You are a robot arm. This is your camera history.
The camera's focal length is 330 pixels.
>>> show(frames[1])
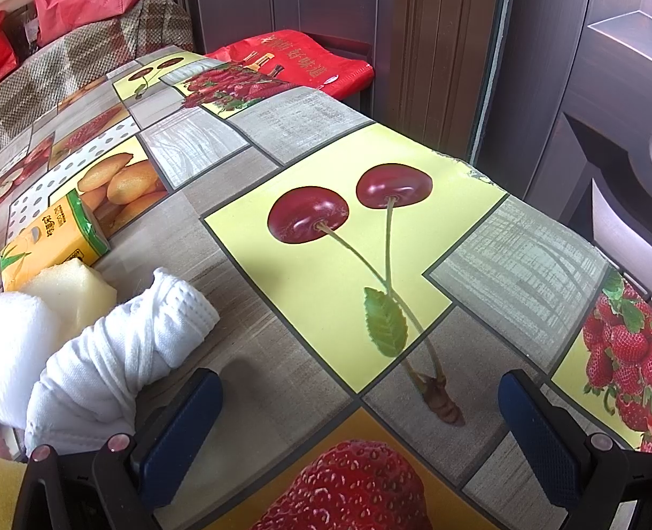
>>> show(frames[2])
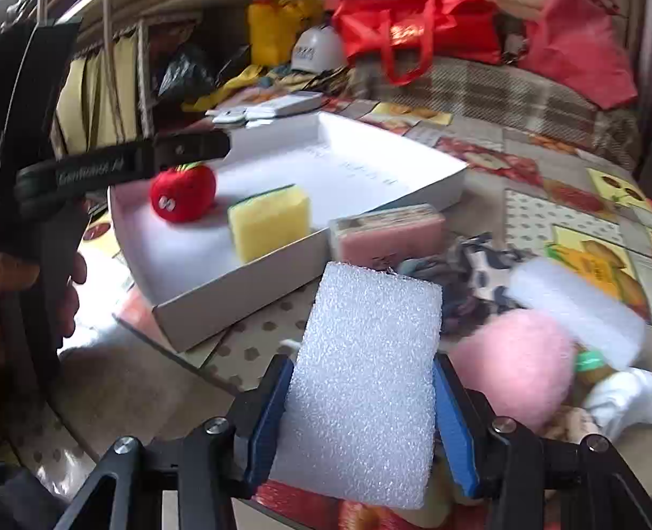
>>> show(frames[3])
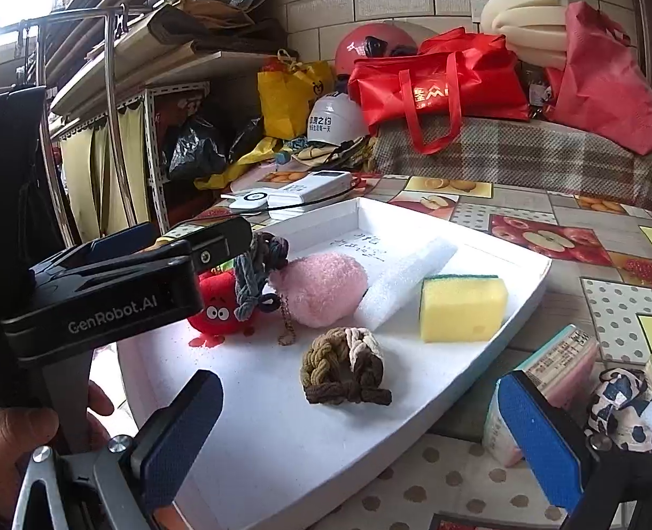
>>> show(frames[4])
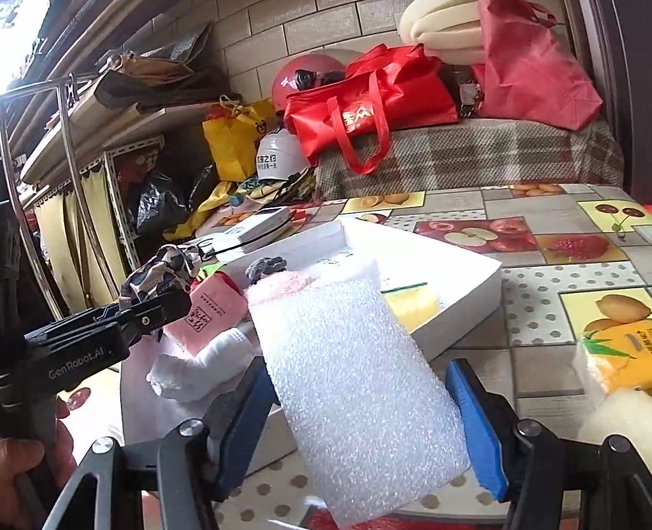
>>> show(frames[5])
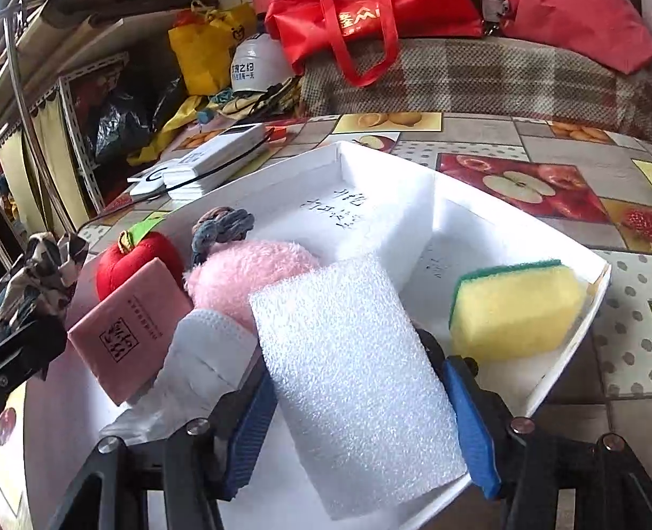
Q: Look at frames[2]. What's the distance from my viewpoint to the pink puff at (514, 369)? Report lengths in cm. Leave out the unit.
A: 11.7
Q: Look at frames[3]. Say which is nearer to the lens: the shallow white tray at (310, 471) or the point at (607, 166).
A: shallow white tray at (310, 471)
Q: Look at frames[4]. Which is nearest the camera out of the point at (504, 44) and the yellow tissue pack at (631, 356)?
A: yellow tissue pack at (631, 356)
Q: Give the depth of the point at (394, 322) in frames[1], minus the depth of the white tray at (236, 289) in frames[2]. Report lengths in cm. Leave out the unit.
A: -6.6
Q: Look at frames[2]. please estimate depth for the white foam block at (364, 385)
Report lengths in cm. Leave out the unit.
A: 10.8
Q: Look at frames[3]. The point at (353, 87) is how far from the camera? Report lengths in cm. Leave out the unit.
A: 73.1
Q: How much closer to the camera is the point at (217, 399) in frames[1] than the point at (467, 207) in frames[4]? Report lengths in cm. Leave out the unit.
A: 39.2
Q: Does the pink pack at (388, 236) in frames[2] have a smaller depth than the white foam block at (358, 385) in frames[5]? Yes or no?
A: no
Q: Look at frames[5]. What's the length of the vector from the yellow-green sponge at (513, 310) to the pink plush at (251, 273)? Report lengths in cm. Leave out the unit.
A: 12.2
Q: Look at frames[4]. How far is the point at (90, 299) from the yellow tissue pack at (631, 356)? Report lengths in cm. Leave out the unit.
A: 183.4
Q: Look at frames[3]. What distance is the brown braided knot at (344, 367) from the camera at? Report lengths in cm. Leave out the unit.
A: 19.3
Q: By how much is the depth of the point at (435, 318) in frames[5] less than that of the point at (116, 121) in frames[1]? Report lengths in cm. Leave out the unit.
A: 10.0
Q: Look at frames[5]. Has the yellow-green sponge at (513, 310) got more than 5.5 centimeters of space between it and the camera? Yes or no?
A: yes
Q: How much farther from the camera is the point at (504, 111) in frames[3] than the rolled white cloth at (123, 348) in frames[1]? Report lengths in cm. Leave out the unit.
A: 50.4
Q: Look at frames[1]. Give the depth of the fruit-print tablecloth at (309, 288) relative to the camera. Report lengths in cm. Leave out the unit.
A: 13.4
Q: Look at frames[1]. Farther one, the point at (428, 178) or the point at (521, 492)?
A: point at (428, 178)
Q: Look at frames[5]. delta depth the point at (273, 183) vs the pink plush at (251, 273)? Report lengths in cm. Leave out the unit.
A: 10.5
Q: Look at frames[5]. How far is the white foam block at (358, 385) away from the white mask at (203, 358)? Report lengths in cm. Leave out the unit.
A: 7.2
